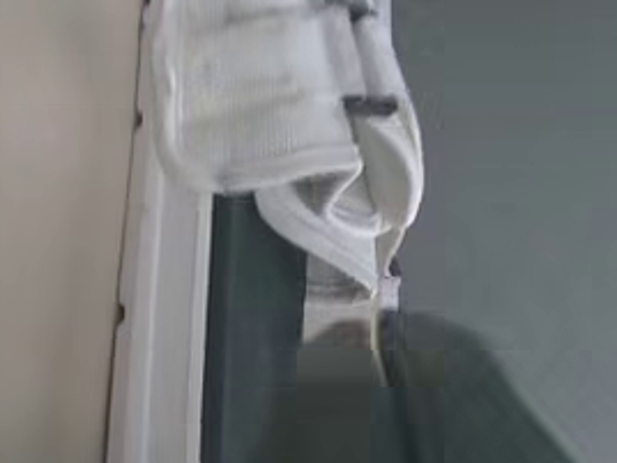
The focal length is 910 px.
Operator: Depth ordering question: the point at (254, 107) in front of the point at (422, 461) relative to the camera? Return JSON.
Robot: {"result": false}
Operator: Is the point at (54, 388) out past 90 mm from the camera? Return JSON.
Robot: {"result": true}
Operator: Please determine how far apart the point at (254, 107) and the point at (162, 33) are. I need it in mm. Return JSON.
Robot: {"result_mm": 32}
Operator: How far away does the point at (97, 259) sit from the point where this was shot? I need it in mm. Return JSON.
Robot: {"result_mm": 227}
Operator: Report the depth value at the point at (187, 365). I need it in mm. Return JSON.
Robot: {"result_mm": 216}
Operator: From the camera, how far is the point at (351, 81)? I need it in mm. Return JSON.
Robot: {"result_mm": 245}
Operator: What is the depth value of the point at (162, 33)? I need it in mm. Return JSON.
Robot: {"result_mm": 244}
